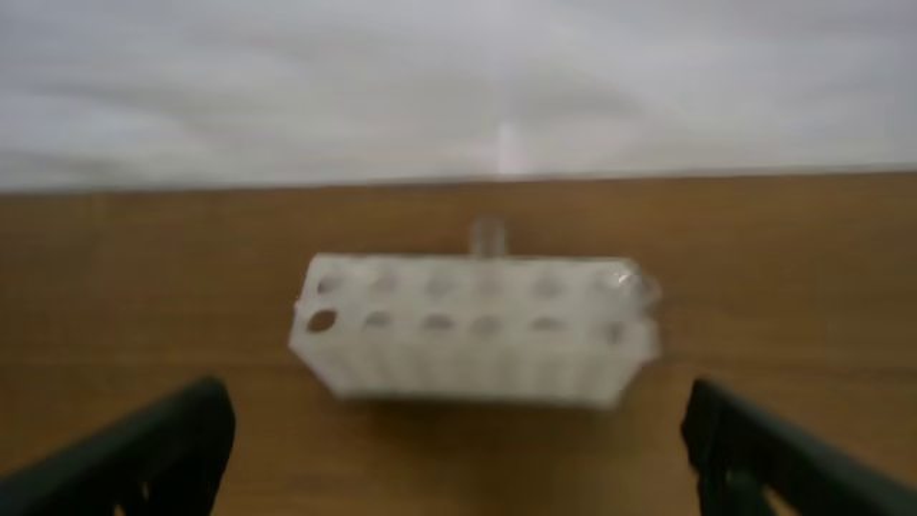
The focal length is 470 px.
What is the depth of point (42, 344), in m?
0.348
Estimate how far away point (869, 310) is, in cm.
31.9
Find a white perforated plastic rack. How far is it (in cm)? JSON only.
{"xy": [485, 324], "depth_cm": 23.5}
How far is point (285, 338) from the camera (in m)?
0.337
